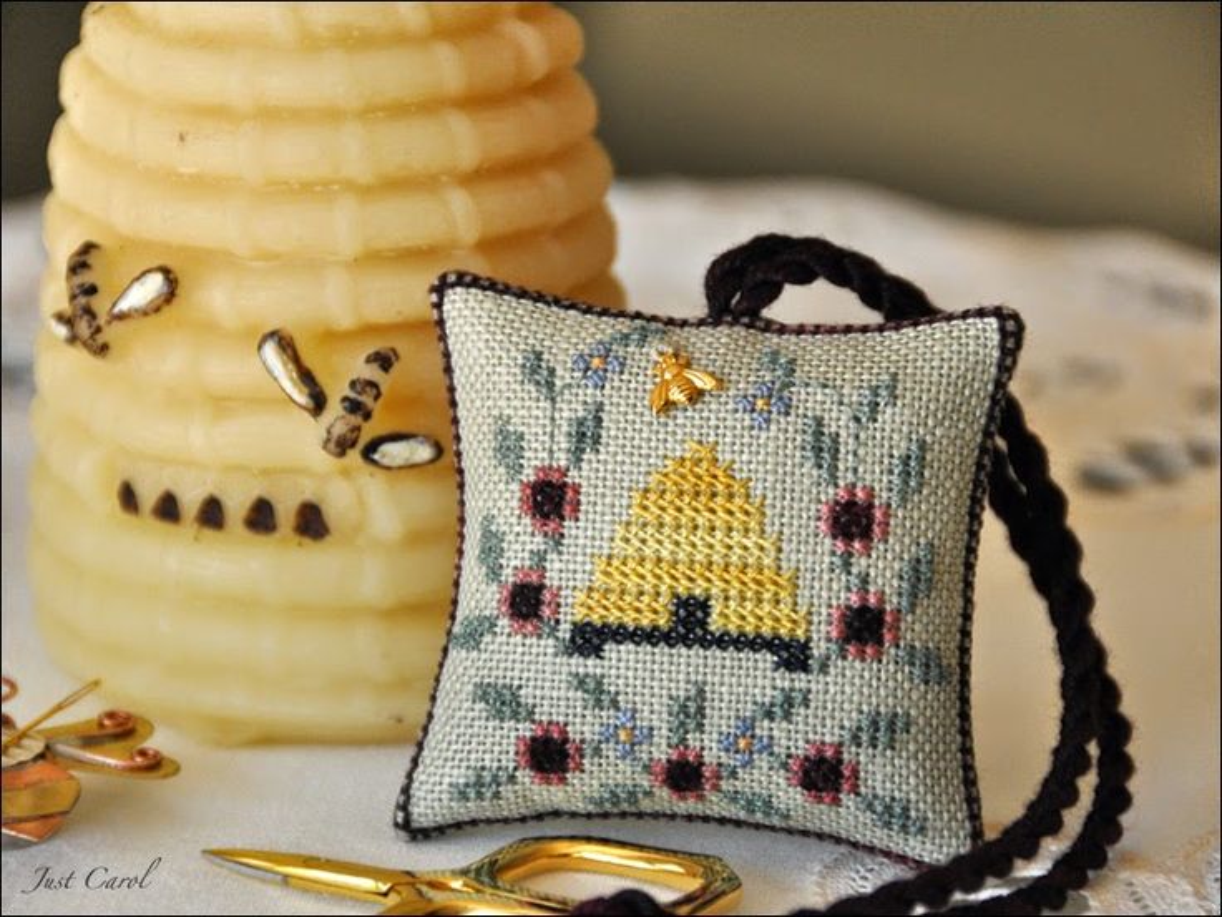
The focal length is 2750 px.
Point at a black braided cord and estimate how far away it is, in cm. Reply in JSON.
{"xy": [1048, 575], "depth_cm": 41.8}
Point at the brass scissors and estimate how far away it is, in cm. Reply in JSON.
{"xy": [503, 877], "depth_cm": 39.8}
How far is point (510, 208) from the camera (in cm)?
43.8
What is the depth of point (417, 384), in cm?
43.5
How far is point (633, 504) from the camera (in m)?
0.397
